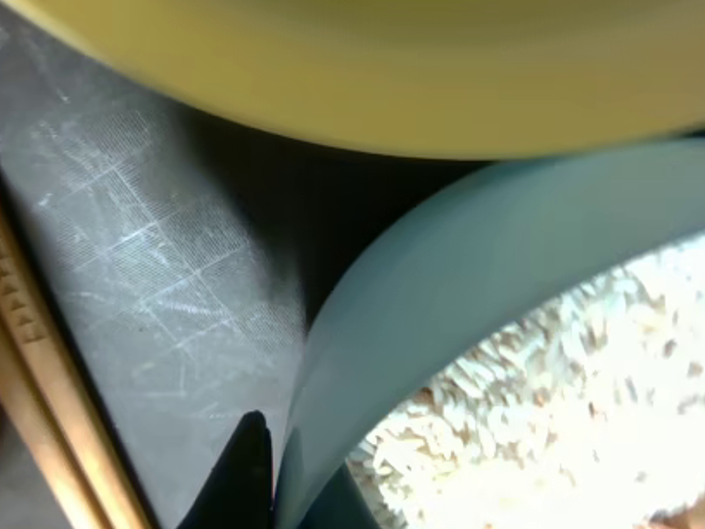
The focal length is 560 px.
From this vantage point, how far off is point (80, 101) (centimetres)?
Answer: 8.7 cm
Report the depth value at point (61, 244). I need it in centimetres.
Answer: 9.9 cm
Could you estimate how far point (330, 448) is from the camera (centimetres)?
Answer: 6.9 cm
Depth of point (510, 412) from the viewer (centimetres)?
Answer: 11.2 cm
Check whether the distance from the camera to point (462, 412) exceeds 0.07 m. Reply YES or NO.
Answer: YES
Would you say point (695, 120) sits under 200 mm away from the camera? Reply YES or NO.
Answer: YES
